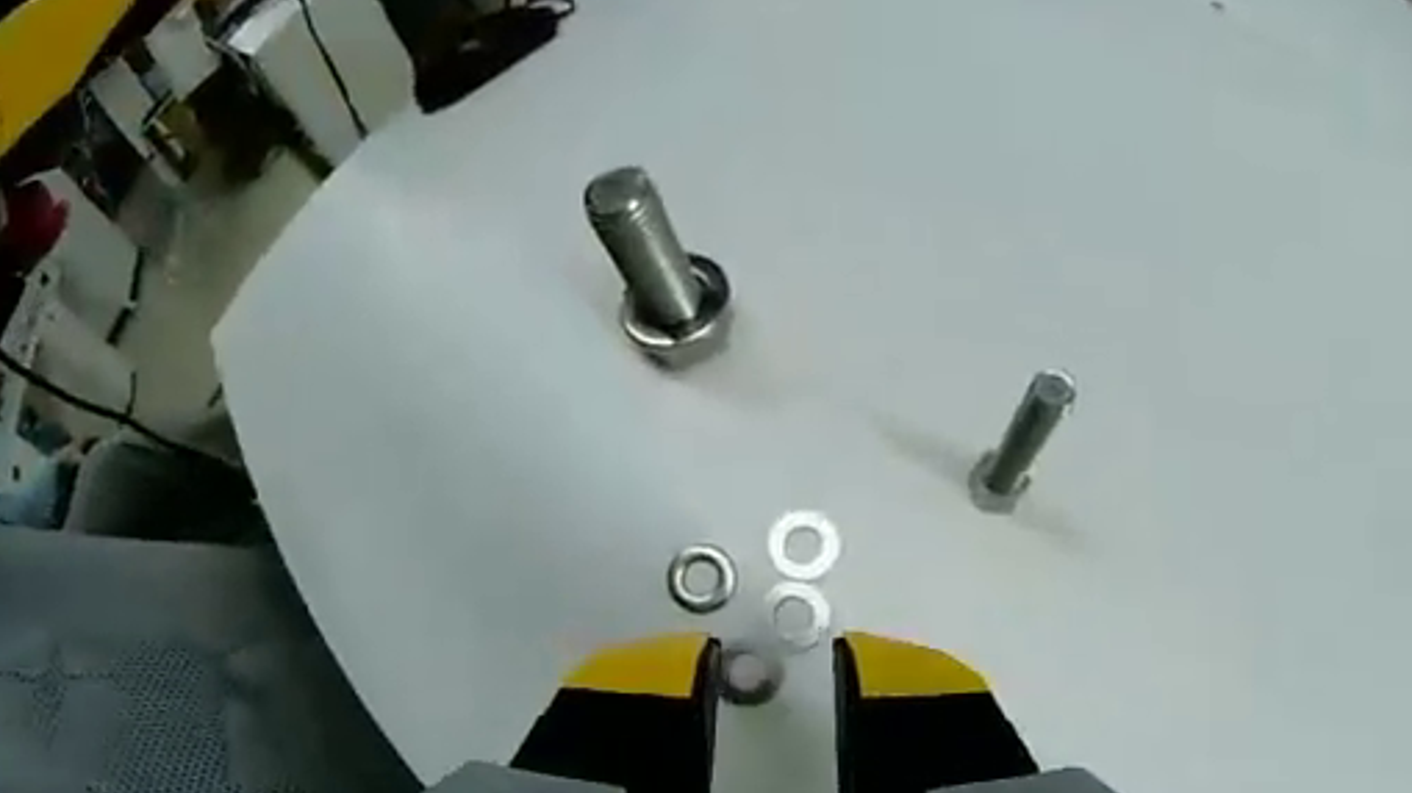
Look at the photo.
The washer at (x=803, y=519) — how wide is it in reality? approx. 1.9cm
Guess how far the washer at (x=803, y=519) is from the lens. approx. 16.1cm
